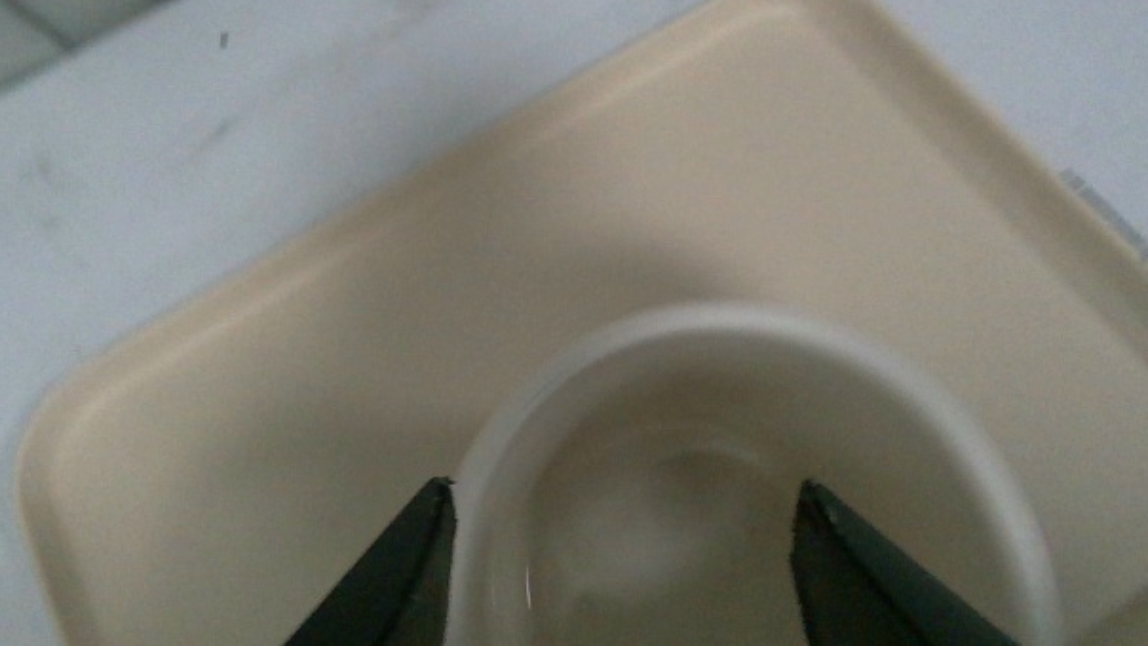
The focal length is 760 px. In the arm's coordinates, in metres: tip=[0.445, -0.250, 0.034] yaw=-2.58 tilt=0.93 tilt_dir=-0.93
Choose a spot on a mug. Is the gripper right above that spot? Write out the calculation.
Mug: pixel (694, 601)
Going straight down, the gripper lands at: (605, 563)
Gap right in the picture ≈ 0.022 m
Gap up in the picture ≈ -0.009 m
Picture right, in the arm's axes = (cos(yaw), sin(yaw)) = (cos(-2.58), sin(-2.58)) = (-0.846, -0.533)
Picture up, in the arm's axes = (-sin(yaw), cos(yaw)) = (0.533, -0.846)
Move = gap right * picture right + gap up * picture up = 0.022 * (-0.846, -0.533) + (-0.009) * (0.533, -0.846) = (-0.023, -0.004) m
New position = tip + move = (0.445, -0.250) + (-0.023, -0.004) = (0.422, -0.254) m
Length of the move = sqrt((-0.023)^2 + (-0.004)^2) = 0.023 m
Lined up (within 0.02 m)? 0.023 >= 0.02, so no
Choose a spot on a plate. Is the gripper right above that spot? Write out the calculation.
Plate: pixel (291, 354)
Going straight down, the gripper lands at: (605, 563)
Gap right in the picture ≈ -0.093 m
Gap up in the picture ≈ 0.059 m
Picture right, in the arm's axes = (cos(yaw), sin(yaw)) = (cos(-2.58), sin(-2.58)) = (-0.846, -0.533)
Picture up, in the arm's axes = (-sin(yaw), cos(yaw)) = (0.533, -0.846)
Move = gap right * picture right + gap up * picture up = -0.093 * (-0.846, -0.533) + 0.059 * (0.533, -0.846) = (0.110, 0.000) m
New position = tip + move = (0.445, -0.250) + (0.110, 0.000) = (0.555, -0.250) m
Length of the move = sqrt(0.110^2 + 0.000^2) = 0.110 m
Lined up (within 0.02 m)? 0.110 >= 0.02, so no
